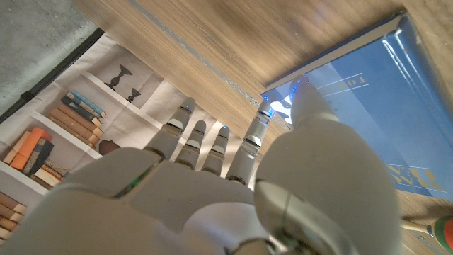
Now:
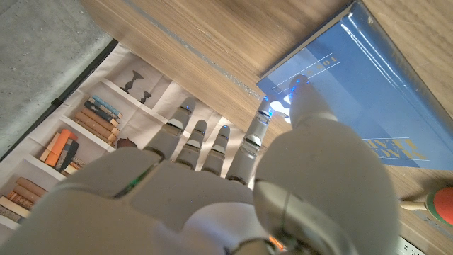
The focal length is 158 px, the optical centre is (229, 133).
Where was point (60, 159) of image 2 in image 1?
[29, 161]
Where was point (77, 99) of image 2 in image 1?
[53, 93]
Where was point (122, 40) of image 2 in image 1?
[108, 30]
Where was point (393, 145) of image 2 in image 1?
[408, 173]
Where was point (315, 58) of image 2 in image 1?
[339, 76]
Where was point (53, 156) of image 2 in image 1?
[21, 158]
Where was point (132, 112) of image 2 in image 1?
[117, 112]
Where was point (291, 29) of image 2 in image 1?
[311, 39]
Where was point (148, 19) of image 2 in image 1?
[139, 10]
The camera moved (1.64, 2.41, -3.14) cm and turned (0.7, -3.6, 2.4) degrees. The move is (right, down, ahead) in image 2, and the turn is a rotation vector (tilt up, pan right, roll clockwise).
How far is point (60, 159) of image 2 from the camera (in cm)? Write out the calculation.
Match in image 1: (29, 161)
Lens distortion: small
Without the rotation = (29, 161) rotated by (-0.7, 3.6, -2.4) degrees = (54, 168)
Shift in y = 168 - 159 = 9 px, too small to triangulate
Estimated depth ≈ 49.8 cm
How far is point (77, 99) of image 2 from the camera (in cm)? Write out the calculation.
Match in image 1: (53, 93)
Lens distortion: small
Without the rotation = (53, 93) rotated by (-0.7, 3.6, -2.4) degrees = (73, 104)
Shift in y = 104 - 99 = 5 px, too small to triangulate
Estimated depth ≈ 52.2 cm
